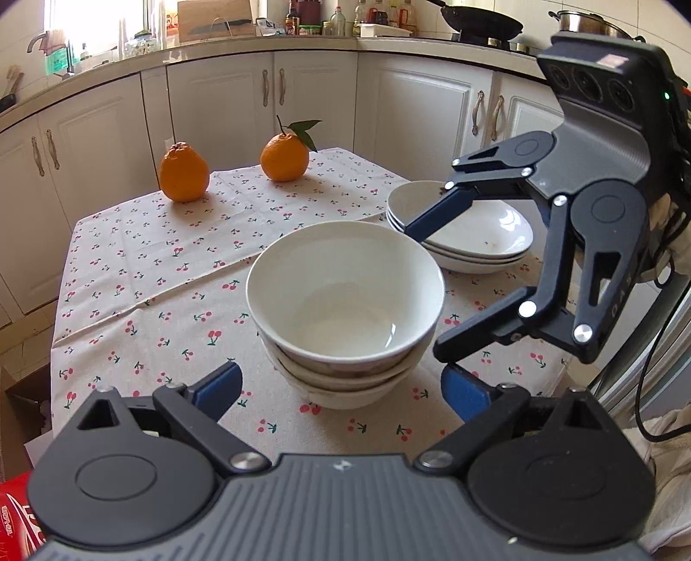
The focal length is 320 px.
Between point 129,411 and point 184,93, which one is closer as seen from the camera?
point 129,411

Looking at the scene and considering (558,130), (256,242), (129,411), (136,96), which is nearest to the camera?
(129,411)

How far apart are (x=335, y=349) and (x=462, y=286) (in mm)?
184

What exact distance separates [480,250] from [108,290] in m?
0.433

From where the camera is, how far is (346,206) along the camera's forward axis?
44.5 centimetres

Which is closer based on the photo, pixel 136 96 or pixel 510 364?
pixel 510 364

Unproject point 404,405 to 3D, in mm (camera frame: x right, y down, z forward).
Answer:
(45, 82, 217)

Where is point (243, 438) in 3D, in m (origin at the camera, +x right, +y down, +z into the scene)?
(-0.066, 0.099, 0.192)

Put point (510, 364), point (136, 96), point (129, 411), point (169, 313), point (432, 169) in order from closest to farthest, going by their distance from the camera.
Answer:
point (129, 411)
point (510, 364)
point (169, 313)
point (136, 96)
point (432, 169)

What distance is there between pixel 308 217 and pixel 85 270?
0.309 metres

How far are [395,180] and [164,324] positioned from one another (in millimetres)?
436

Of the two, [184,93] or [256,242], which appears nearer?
[256,242]

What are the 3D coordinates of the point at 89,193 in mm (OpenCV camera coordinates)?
(-840, -324, 790)

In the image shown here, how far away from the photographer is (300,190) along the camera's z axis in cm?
48.0

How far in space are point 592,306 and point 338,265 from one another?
16.3cm

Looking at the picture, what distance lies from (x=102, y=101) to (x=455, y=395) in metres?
1.131

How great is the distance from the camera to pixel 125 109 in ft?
2.353

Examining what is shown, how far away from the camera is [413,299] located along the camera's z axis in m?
0.199

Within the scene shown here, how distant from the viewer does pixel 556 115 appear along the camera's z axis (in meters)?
0.599

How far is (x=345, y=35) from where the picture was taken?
1137 millimetres

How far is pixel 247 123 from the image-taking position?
3.316 feet

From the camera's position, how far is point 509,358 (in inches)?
9.84

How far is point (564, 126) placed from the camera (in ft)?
0.476
